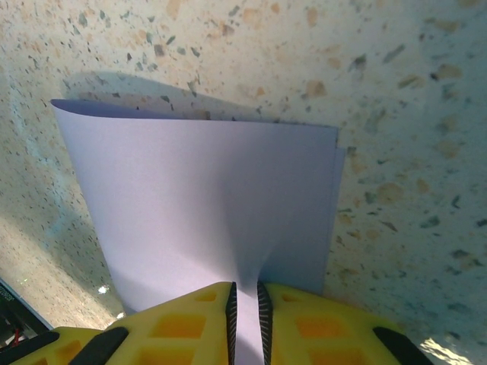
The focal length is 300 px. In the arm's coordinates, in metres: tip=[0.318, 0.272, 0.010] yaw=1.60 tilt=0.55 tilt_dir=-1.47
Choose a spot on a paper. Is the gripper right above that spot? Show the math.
Paper: at (198, 203)
Spot straight below the gripper: (251, 292)
Offset right in the picture: about -0.017 m
Offset up in the picture: about 0.030 m
Picture right, in the arm's axes = (cos(yaw), sin(yaw)) = (cos(1.60), sin(1.60)) = (-0.029, 1.000)
Picture up, in the arm's axes = (-sin(yaw), cos(yaw)) = (-1.000, -0.029)
Move = offset right * picture right + offset up * picture up = -0.017 * (-0.029, 1.000) + 0.030 * (-1.000, -0.029) = (-0.030, -0.018) m
Goal = tip + move = (0.318, 0.272) + (-0.030, -0.018) = (0.288, 0.254) m
Length of the move = sqrt((-0.030)^2 + (-0.018)^2) = 0.035 m
Lined up (within 0.02 m)? 0.035 >= 0.02, so no
